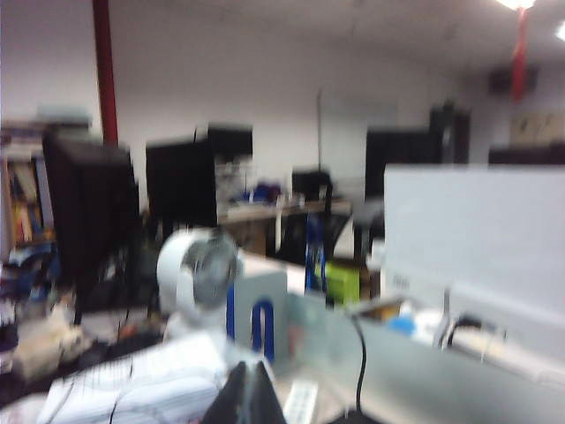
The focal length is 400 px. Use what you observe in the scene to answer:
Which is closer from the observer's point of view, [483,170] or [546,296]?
[546,296]

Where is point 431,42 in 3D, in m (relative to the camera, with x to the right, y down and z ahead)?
(1.868, -2.182, 5.249)

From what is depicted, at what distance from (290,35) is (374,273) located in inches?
175.77

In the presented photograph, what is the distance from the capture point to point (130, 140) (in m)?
4.072

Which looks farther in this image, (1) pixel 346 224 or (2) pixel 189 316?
(1) pixel 346 224

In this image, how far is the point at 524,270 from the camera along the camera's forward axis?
727 mm

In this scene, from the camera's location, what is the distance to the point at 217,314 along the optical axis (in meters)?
1.159

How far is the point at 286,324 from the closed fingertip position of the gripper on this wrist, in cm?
94.9

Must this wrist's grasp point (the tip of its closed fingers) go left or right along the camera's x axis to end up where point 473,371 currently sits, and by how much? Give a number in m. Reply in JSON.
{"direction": "right", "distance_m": 0.316}

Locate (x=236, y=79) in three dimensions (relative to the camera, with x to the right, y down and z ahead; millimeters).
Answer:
(-595, -1511, 4649)

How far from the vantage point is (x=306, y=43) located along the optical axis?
5.117 meters

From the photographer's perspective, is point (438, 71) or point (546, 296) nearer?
point (546, 296)

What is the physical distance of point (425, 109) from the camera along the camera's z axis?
6.205 metres

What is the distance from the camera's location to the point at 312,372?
0.956m

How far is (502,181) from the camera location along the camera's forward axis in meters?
0.753

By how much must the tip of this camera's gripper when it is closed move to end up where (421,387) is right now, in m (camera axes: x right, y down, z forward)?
(0.256, 0.288, 0.648)

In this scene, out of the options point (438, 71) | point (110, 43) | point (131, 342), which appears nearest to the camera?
point (131, 342)

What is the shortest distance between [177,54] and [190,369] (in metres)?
4.095

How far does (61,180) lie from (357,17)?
412.0 cm

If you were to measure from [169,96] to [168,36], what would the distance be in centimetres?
60.7

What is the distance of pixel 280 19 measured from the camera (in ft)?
15.144

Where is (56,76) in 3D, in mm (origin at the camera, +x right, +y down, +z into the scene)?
(-2029, -1176, 3533)

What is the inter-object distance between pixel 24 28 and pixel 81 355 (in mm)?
3481

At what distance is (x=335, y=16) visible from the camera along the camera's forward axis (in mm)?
4502

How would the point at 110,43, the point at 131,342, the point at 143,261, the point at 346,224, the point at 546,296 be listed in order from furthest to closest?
1. the point at 110,43
2. the point at 346,224
3. the point at 143,261
4. the point at 131,342
5. the point at 546,296

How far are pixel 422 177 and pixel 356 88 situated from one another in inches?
194.02

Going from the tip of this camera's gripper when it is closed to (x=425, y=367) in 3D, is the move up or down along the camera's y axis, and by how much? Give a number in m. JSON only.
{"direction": "down", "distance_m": 0.247}
